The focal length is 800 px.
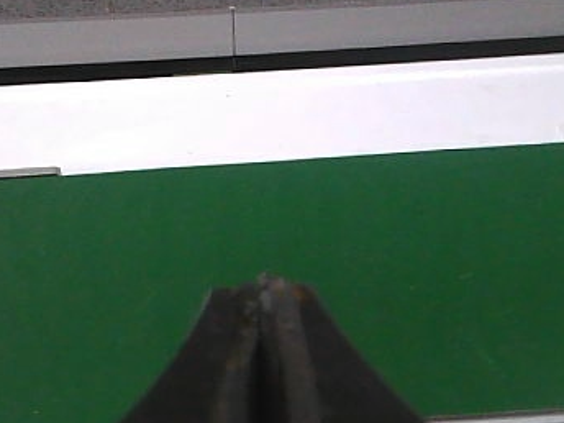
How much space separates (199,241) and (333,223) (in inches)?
2.58

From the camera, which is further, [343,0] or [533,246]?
[343,0]

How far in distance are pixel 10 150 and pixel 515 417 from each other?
14.00 inches

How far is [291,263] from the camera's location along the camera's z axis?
374 millimetres

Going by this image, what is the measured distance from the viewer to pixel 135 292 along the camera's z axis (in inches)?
14.32

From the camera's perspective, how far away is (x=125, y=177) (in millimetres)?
412

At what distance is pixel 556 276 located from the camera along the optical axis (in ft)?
1.211

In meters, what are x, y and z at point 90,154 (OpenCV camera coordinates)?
(-0.125, -0.037, 0.522)

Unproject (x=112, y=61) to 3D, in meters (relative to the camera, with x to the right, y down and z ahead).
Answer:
(-0.123, -0.109, 0.574)

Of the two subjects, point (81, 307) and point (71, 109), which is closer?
point (81, 307)

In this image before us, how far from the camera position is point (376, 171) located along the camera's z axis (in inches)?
16.33

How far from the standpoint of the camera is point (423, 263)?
37.5cm

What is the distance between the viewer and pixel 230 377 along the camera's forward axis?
8.9 cm

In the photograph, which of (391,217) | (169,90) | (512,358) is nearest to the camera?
(512,358)

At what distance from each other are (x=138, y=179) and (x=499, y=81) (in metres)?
0.288

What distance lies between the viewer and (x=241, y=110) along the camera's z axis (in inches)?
21.76

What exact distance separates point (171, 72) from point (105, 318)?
0.274 m

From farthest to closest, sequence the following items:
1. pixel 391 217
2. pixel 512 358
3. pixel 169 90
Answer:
pixel 169 90
pixel 391 217
pixel 512 358

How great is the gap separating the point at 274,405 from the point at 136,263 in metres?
0.283

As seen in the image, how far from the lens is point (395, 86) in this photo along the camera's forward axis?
1.869 feet

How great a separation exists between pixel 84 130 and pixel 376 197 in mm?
231

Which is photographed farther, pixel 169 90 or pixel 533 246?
pixel 169 90

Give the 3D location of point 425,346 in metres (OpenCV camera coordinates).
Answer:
(0.060, 0.056, 0.344)
